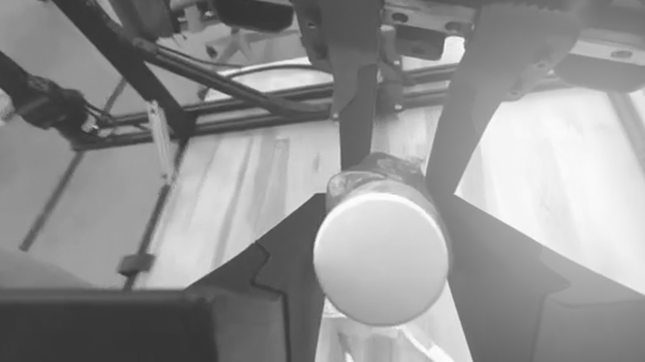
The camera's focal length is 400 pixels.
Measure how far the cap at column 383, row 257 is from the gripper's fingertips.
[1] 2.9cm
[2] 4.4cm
[2] 4.4cm
